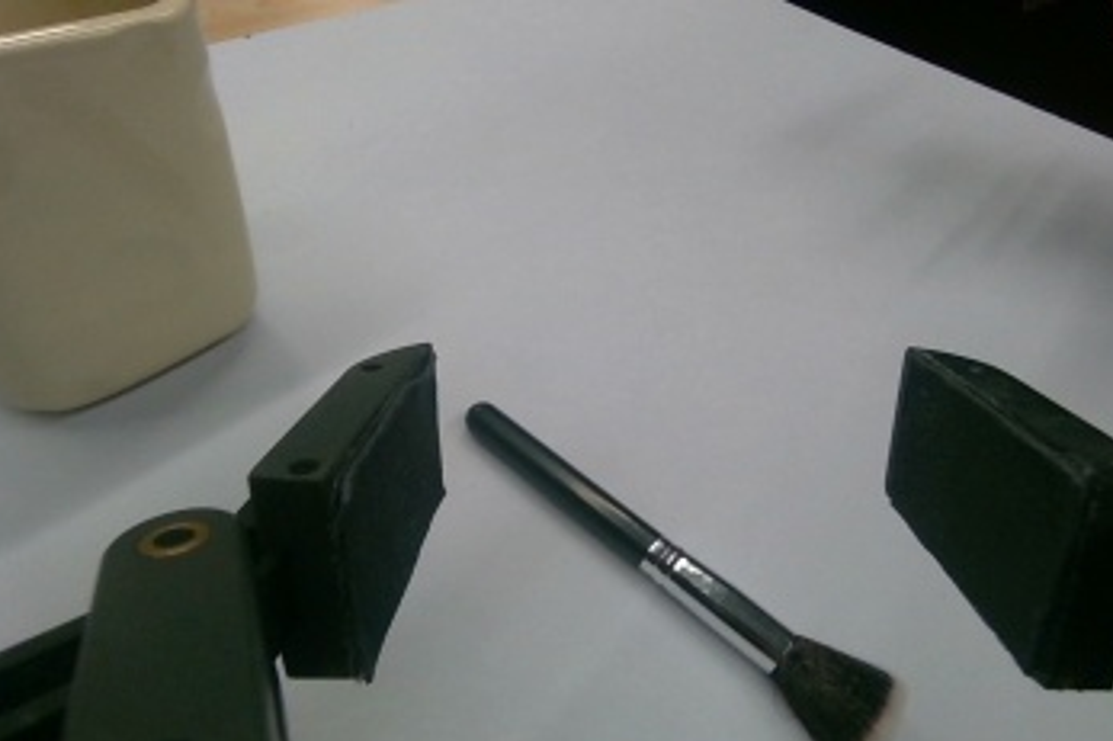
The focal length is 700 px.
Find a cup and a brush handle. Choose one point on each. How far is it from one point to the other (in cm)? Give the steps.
Cup: at (84, 248), depth ≈ 17.6 cm
Brush handle: at (716, 601), depth ≈ 19.5 cm
Difference in the image plane ≈ 19.0 cm
Depth difference = 19.5 - 17.6 = 1.9 cm
Distance = sqrt(difference in the image plane^2 + depth difference^2) = sqrt(19.0^2 + 1.9^2) = 19.1 cm
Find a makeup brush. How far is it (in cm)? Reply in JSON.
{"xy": [845, 697], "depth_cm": 17.9}
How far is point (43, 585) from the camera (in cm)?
17.7
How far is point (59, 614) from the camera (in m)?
0.17
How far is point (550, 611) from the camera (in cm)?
19.7
